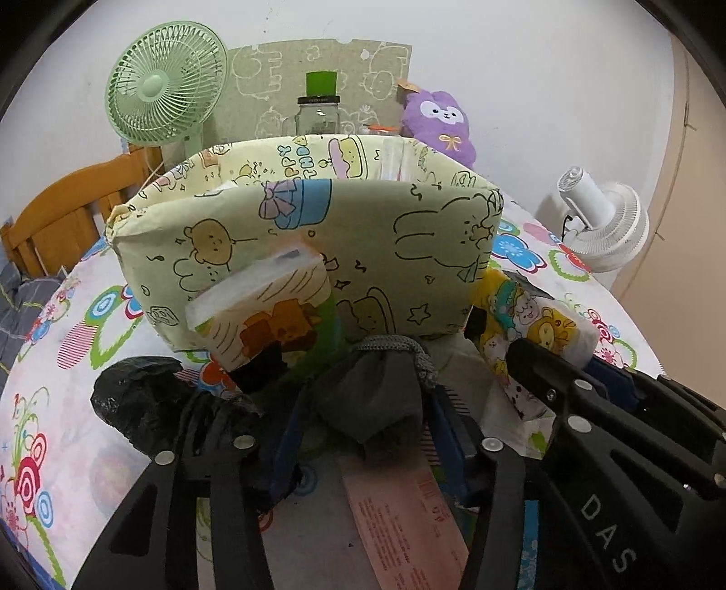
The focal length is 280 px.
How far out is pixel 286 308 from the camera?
0.318ft

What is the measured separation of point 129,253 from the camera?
92mm

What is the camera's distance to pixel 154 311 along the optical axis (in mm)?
121

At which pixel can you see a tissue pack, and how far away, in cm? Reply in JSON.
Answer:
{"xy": [259, 304], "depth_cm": 9.0}

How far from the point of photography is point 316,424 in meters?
0.132

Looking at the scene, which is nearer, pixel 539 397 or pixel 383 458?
pixel 539 397

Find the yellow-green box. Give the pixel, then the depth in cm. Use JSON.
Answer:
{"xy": [318, 236], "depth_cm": 11.3}

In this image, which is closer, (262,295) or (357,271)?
(262,295)

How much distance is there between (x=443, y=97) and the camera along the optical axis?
1.414 feet

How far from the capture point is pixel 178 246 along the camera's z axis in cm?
9.9

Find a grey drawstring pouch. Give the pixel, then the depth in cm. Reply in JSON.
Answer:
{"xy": [381, 386], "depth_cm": 10.4}

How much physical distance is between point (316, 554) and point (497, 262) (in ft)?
0.898

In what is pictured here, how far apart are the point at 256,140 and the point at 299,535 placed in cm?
27.7

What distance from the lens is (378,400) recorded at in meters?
0.099

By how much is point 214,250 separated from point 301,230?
0.040 meters

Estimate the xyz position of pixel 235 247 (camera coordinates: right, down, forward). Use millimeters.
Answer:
(-56, -30, 108)

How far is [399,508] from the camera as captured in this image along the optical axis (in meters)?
0.096

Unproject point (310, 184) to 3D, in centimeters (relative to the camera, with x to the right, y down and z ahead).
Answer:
(-2.1, -5.0, 9.6)

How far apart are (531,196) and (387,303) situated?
29.98 inches

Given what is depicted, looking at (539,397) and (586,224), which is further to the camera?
(586,224)
